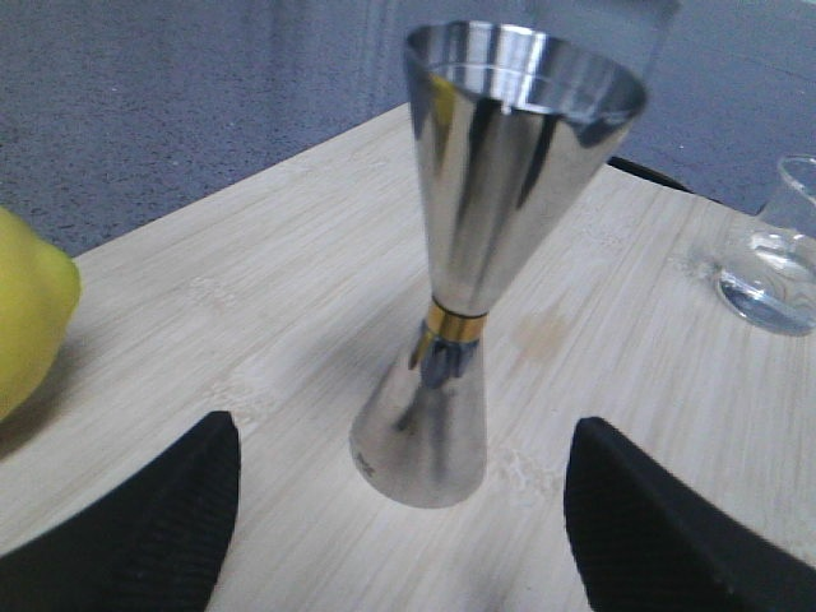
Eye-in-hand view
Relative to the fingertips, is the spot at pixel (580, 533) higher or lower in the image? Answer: Lower.
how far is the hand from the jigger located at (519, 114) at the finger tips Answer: 64 mm.
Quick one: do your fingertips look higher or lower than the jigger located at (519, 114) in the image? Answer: Lower.
